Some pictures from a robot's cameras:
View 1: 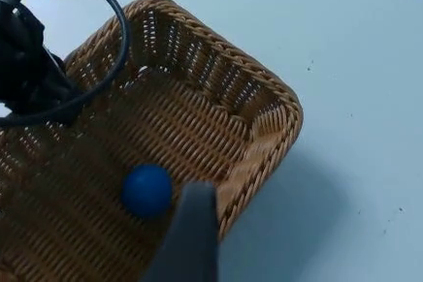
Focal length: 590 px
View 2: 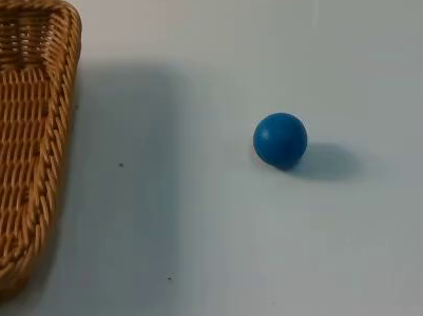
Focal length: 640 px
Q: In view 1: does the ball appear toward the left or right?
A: left
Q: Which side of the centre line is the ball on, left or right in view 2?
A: right
